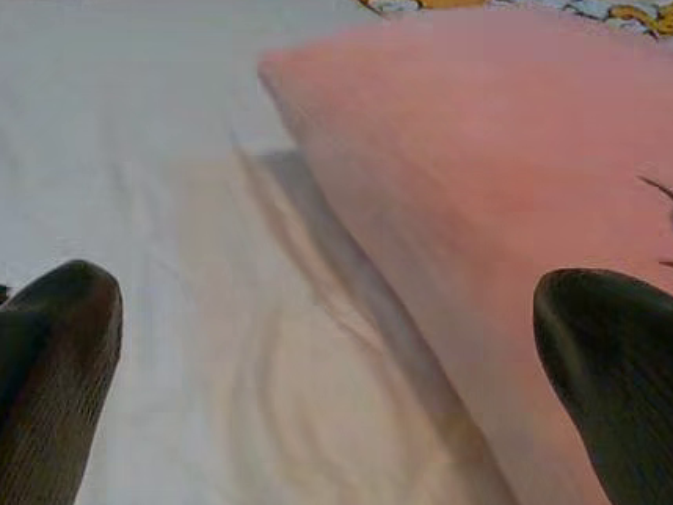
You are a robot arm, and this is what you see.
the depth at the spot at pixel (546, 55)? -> 0.306 m
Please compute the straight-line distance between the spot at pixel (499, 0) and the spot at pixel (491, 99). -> 0.742 m
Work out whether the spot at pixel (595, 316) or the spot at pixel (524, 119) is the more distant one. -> the spot at pixel (524, 119)
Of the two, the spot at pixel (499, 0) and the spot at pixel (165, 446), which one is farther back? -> the spot at pixel (499, 0)
